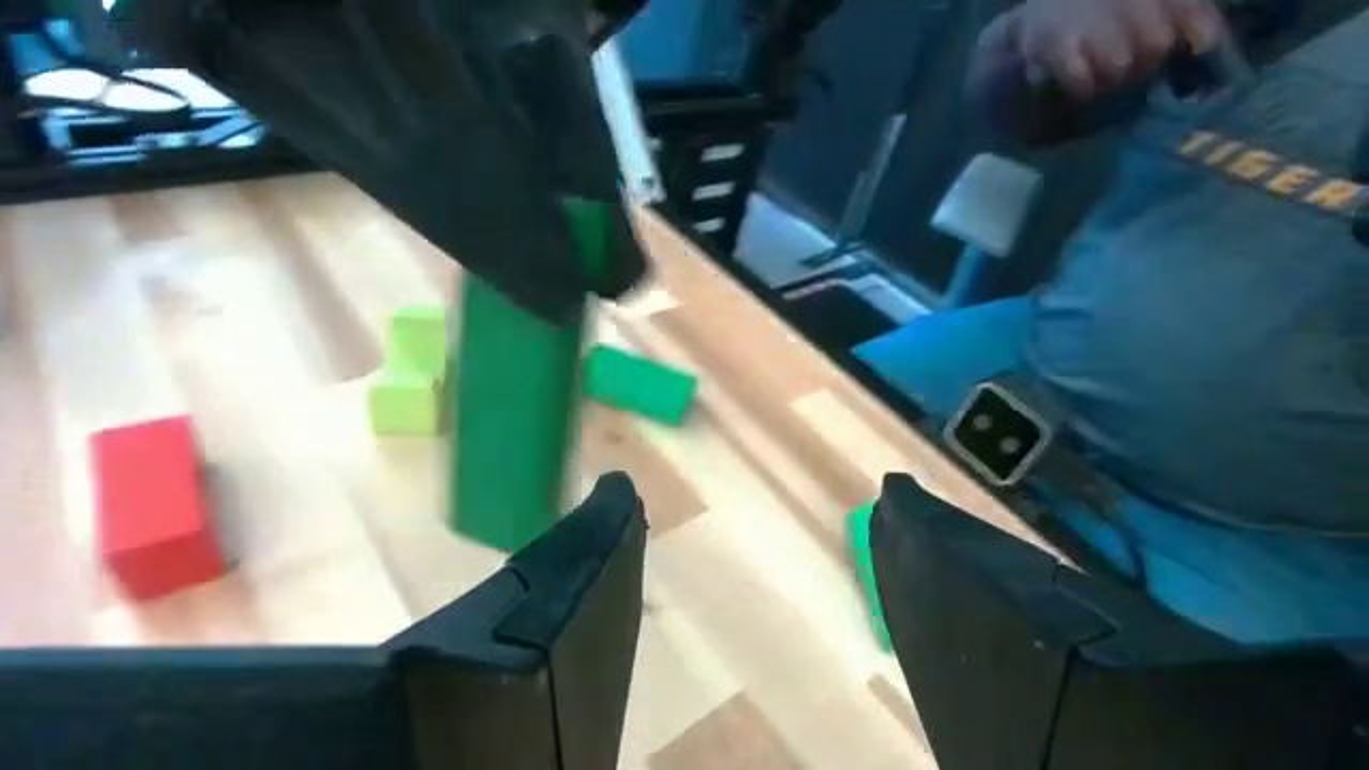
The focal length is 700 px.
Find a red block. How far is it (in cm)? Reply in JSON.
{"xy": [157, 497], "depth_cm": 24.0}
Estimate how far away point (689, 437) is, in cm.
35.6
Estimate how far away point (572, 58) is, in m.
0.107
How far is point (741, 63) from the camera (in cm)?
68.4
